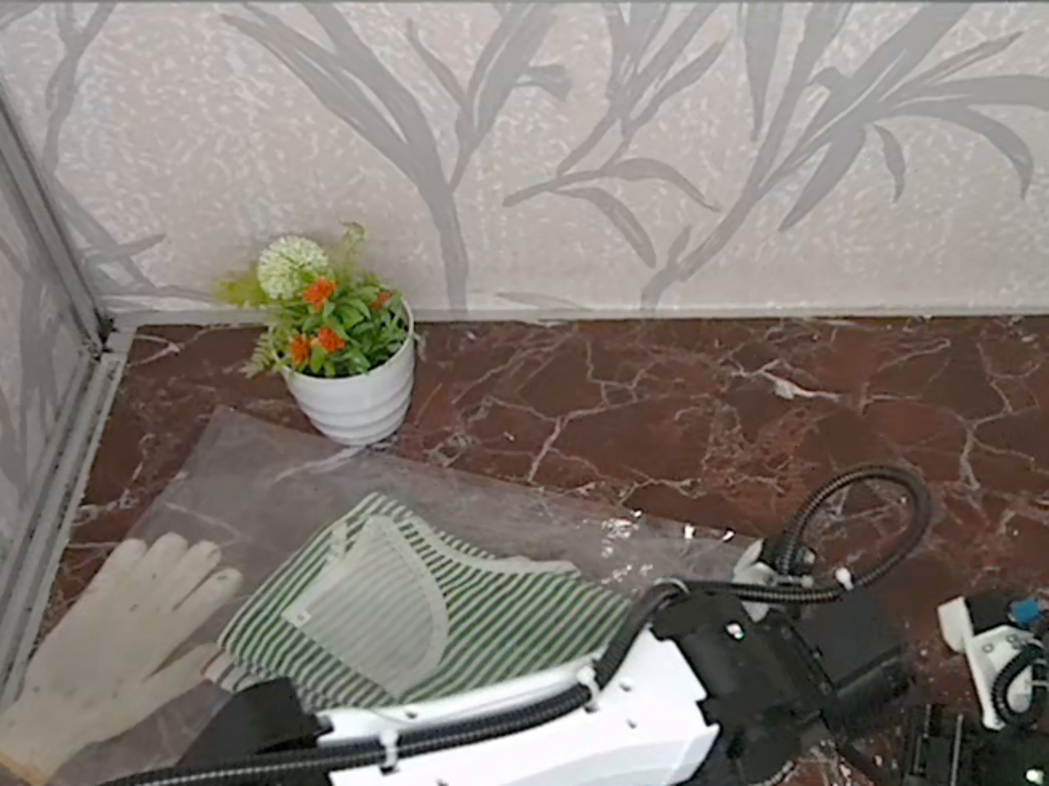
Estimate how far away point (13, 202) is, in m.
1.106
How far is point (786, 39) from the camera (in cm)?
103.2
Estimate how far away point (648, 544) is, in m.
0.971
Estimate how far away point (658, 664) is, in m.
0.556
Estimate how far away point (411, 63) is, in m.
1.046
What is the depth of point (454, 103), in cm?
108.3
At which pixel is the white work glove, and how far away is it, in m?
(149, 595), 1.016 m
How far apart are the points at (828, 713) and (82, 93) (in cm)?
86.0
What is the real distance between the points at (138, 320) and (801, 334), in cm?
69.8
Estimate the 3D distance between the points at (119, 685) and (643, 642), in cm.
58.8
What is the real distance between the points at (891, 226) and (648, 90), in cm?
29.6
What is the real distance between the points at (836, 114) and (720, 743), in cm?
71.4
